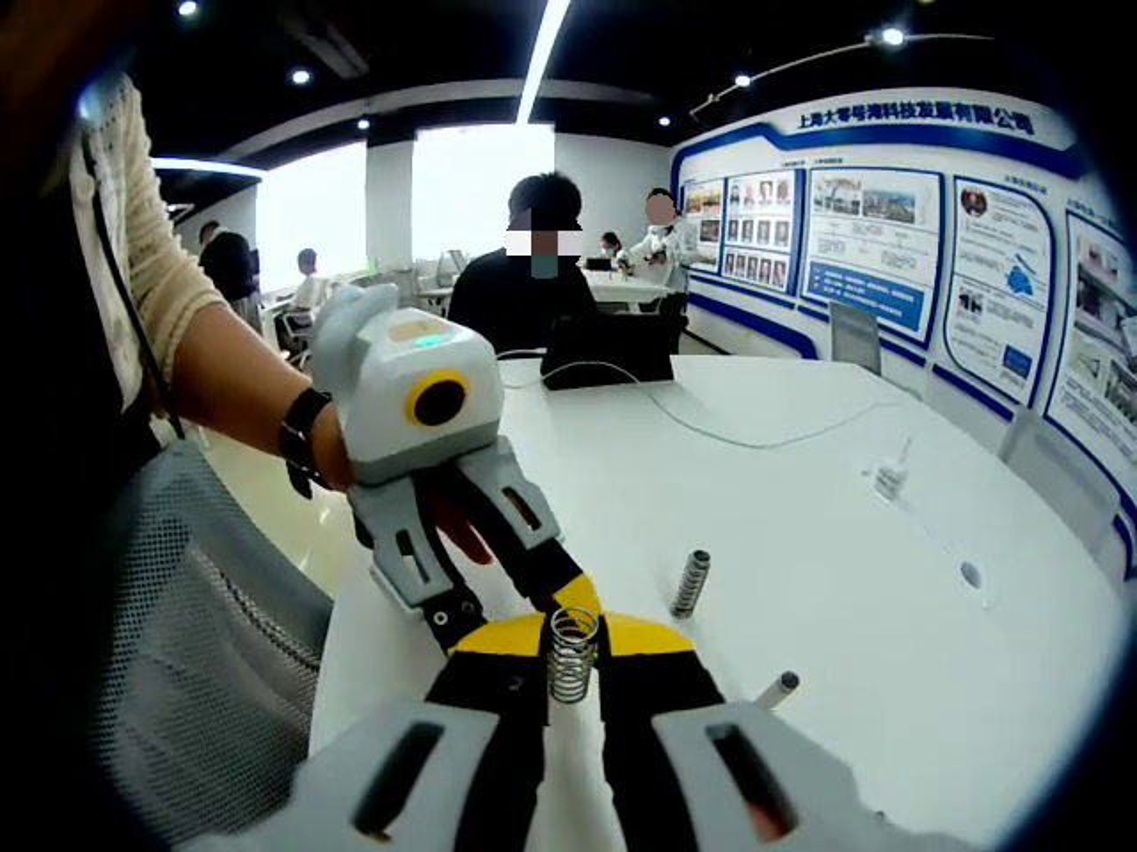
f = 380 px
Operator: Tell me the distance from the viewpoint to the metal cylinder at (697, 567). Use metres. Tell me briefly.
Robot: Approximately 0.207 metres.
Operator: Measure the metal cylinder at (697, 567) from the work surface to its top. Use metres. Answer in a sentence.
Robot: It stands 0.056 metres high.
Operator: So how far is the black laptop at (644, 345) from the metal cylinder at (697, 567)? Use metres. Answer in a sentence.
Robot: I get 0.451 metres.
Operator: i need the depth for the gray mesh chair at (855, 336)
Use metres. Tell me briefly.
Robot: Approximately 1.485 metres.
